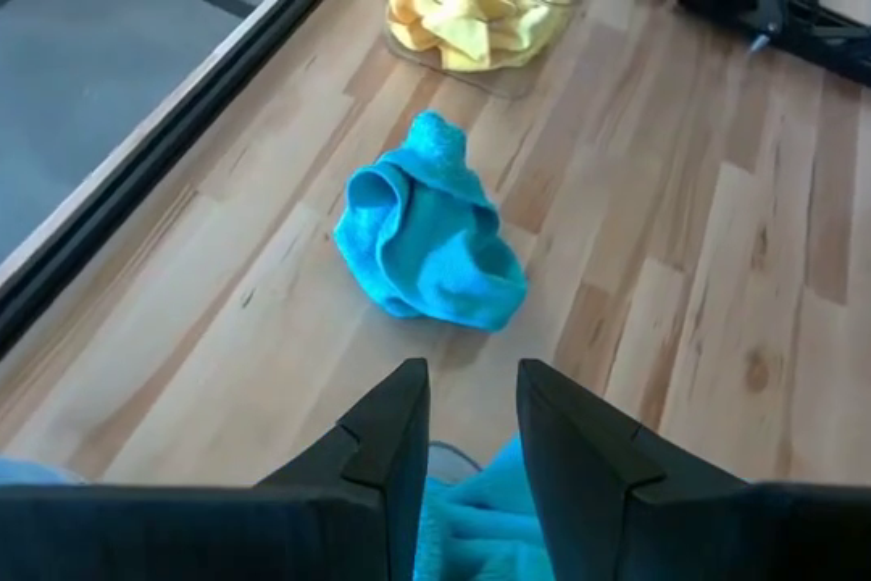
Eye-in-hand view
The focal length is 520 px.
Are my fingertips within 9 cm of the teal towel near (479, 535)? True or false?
False
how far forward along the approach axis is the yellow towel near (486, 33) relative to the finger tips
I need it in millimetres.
384
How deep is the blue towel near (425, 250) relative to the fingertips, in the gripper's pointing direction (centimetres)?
23.4
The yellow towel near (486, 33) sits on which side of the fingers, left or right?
right
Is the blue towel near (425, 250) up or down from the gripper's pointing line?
down
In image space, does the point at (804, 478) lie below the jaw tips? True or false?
True
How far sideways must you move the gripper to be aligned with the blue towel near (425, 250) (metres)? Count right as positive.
-0.015
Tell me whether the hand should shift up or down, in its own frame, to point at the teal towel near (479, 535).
down
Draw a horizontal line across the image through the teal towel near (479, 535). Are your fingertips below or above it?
Above
